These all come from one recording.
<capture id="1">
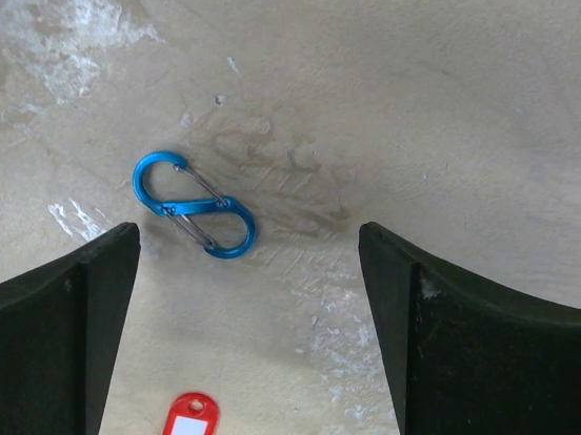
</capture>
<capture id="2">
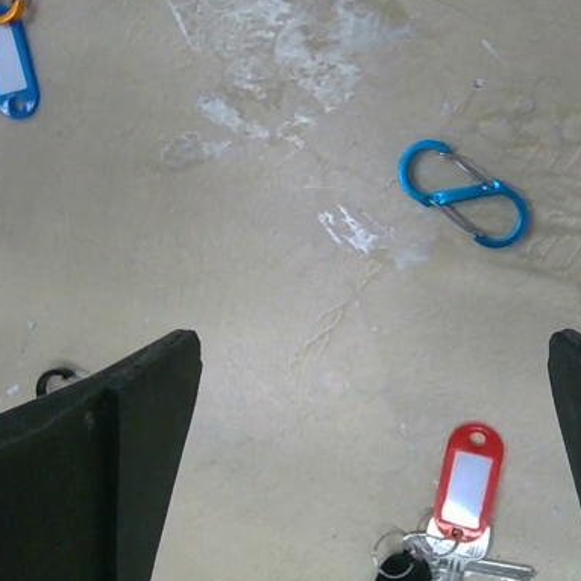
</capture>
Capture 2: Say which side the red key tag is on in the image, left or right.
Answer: Right.
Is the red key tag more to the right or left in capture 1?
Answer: Left.
